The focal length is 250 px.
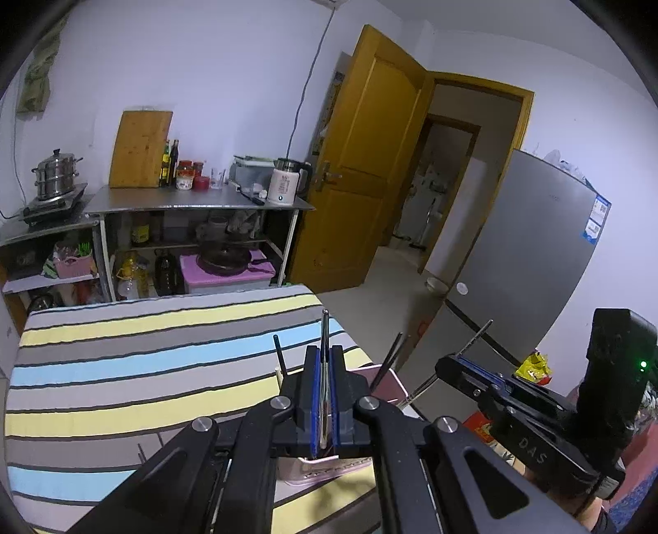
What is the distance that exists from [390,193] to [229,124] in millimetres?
1265

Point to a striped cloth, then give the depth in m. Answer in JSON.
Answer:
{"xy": [123, 370], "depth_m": 0.311}

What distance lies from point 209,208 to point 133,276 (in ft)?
2.14

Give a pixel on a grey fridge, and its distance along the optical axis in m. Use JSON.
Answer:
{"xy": [527, 267], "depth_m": 0.757}

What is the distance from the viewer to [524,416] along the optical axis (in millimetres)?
94

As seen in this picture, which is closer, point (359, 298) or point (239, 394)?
point (239, 394)

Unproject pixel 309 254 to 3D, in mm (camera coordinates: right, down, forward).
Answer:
(-112, -215, 1690)

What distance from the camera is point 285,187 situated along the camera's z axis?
1194 mm

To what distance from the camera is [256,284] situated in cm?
140.2

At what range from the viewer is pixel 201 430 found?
0.209 feet

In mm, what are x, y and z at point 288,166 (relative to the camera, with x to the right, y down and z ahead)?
(-188, -608, 1162)

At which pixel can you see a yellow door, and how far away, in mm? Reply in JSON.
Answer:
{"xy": [370, 164], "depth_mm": 1536}

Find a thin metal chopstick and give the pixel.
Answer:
[324,333]

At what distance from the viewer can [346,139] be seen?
131.6cm

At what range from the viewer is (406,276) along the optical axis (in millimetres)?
2853

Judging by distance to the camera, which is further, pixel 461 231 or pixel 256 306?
pixel 461 231

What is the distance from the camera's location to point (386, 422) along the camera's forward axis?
0.07 metres

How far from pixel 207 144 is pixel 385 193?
1295 millimetres

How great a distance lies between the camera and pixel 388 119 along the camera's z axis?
1.37 metres

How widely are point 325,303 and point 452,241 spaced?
5.876 ft

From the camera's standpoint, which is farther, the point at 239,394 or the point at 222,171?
the point at 222,171
